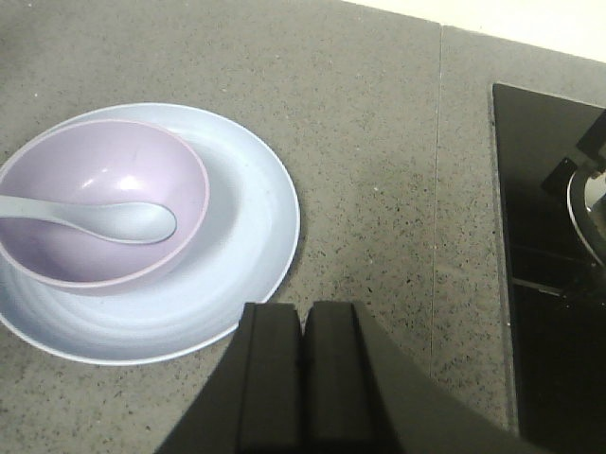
Prompt: I'm trying to tell which is farther from the camera, the spot at pixel x=418, y=80 or the spot at pixel x=329, y=406. Reply in plain English.
Response: That would be the spot at pixel x=418, y=80.

Prompt: What's the depth to the spot at pixel x=158, y=218? Round it. Reply in plain English.
Response: That's 0.35 metres.

Prompt: Does the spot at pixel x=283, y=273 sit beyond the 0.2 metres mark from the camera? (Y/N)
Response: Y

